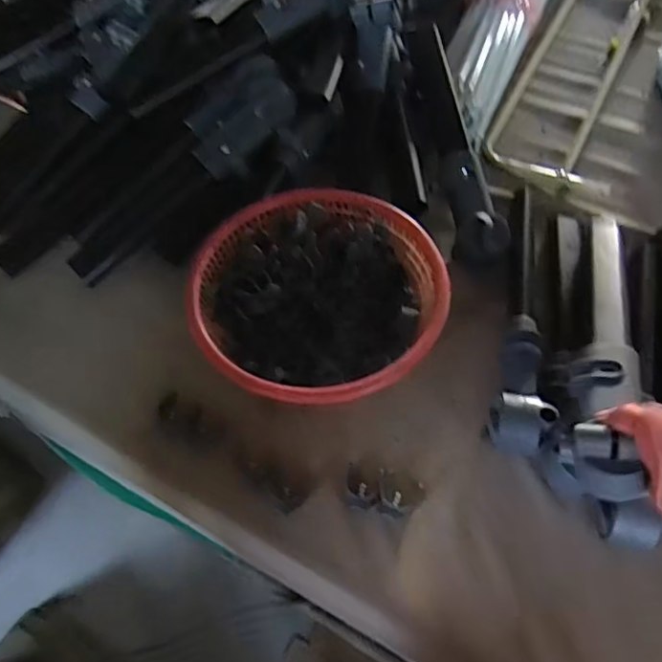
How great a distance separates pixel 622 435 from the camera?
0.505 meters

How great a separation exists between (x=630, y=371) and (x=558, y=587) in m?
0.230

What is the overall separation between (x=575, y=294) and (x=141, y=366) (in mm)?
567

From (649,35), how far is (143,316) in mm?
1058

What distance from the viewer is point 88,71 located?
36.10 inches

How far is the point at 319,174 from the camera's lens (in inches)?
33.69

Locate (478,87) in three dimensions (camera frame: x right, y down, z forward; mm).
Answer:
(233, -384, 923)

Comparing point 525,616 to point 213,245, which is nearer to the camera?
point 525,616

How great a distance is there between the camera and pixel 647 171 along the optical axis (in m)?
0.924

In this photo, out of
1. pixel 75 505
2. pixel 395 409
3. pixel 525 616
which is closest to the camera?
pixel 525 616

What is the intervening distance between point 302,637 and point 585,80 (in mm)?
1205

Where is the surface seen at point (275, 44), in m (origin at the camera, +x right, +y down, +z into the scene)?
(-0.085, -0.436, 0.889)

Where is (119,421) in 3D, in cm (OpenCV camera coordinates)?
(-26.7, 11.4, 72.5)

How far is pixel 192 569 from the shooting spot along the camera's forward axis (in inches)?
52.69

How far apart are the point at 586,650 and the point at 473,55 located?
0.846 m

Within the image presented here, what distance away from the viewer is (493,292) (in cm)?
76.6

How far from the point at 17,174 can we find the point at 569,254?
825 mm

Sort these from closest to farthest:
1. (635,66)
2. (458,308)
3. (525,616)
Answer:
1. (525,616)
2. (458,308)
3. (635,66)

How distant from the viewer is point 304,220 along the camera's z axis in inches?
29.50

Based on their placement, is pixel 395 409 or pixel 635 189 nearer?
pixel 395 409

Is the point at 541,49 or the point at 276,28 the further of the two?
the point at 541,49

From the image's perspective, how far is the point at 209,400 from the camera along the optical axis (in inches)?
27.70

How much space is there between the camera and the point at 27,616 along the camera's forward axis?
1.235 meters
